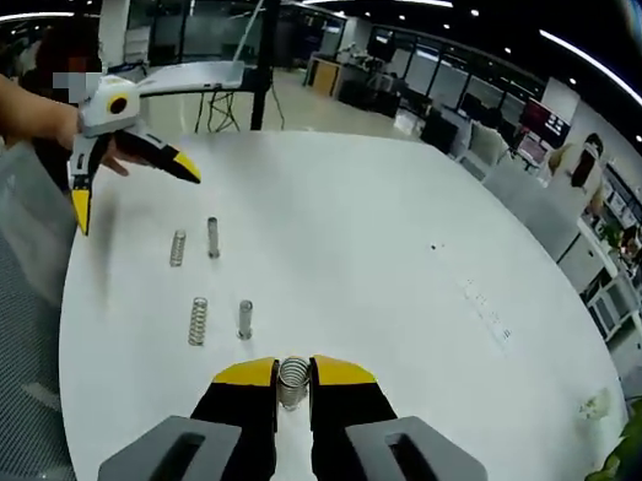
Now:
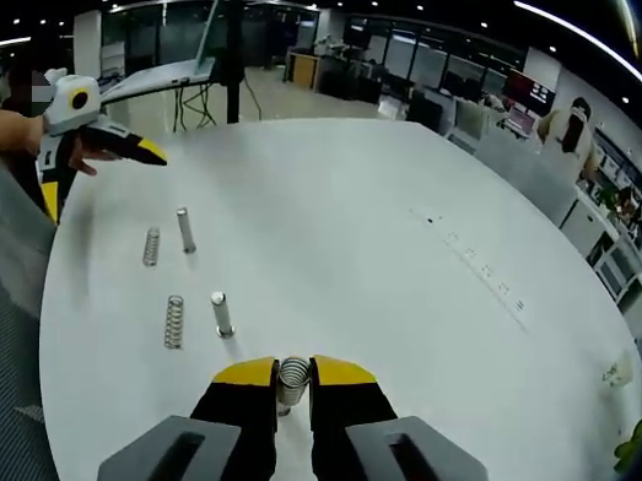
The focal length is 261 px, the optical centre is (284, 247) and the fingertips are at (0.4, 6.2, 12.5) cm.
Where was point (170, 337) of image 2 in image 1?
[193, 335]
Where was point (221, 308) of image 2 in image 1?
[247, 314]
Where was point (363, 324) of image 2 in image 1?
[366, 336]
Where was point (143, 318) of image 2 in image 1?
[166, 317]
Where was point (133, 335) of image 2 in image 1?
[157, 331]
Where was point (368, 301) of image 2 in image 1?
[372, 316]
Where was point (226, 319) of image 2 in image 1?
[248, 323]
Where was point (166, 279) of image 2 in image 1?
[191, 280]
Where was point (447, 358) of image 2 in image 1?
[435, 375]
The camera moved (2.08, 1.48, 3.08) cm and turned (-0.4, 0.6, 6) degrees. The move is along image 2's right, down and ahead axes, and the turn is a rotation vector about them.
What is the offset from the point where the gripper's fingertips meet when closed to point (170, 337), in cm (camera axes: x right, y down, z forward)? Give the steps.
Same point in image 1: (193, 335)
Lens distortion: too large to triangulate
Depth ≈ 21.7 cm
Right of the camera ≈ -10.7 cm
Down from the camera ≈ 8.5 cm
From the fingertips = (right, down, depth) − fingertips = (-10.7, 8.5, 21.7) − (0.4, 6.2, 12.5) = (-11.1, 2.3, 9.2) cm
Would the fingertips close on that exact spot? no
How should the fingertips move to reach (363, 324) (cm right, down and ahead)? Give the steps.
Same point in image 1: (366, 336)
Lens distortion: small
With the camera's turn undone = (366, 336) rotated by (0.4, -0.6, -6) degrees = (372, 325)
Shift in x = 372 − 363 = 9 px, too small to triangulate
Depth ≈ 24.9 cm
Right of the camera ≈ 8.1 cm
Down from the camera ≈ 7.9 cm
From the fingertips = (right, down, depth) − fingertips = (8.1, 7.9, 24.9) − (0.4, 6.2, 12.5) = (7.7, 1.7, 12.4) cm
Would the fingertips close on that exact spot? no
